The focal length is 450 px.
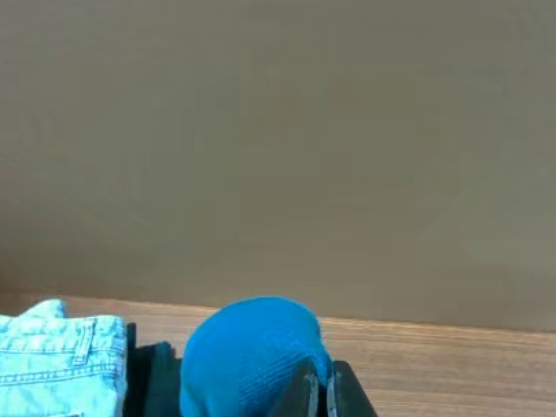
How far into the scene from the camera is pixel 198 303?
62.1cm

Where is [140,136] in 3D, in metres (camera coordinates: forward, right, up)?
(0.449, -0.131, 0.069)

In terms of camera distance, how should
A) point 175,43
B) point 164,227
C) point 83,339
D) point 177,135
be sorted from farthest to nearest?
point 164,227
point 83,339
point 177,135
point 175,43

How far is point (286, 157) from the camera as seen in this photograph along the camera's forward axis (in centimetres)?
43.1

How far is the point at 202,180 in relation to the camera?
0.472 metres

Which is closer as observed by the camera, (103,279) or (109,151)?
(109,151)

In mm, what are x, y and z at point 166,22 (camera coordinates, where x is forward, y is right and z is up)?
(367, -87, 147)

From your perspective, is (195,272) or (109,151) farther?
(195,272)

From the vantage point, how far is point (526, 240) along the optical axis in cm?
44.4

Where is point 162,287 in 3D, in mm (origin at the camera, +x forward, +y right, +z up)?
(610, -152, -106)

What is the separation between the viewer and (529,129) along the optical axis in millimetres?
362

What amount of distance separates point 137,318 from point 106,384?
0.570 feet

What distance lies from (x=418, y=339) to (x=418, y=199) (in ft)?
0.705

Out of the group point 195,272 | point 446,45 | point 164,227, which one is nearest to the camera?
point 446,45

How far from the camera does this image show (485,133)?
37.3 cm

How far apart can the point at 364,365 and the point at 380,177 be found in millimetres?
247

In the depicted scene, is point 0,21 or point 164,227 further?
point 164,227

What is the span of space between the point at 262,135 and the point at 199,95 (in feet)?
0.212

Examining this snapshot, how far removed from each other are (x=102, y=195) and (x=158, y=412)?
0.239m

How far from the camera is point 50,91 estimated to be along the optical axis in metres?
0.433

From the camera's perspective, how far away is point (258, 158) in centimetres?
43.9

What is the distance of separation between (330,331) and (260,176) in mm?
243

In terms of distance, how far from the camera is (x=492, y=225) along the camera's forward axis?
1.439 ft
